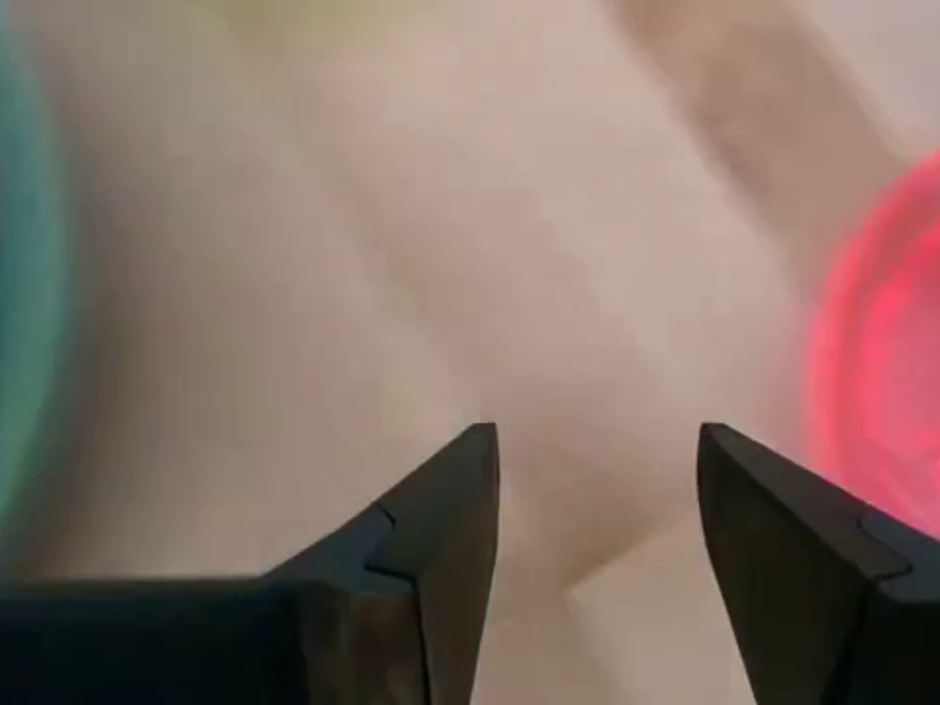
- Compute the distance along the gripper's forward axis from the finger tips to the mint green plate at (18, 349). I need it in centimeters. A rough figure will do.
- approx. 4 centimeters
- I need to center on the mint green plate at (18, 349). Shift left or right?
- left
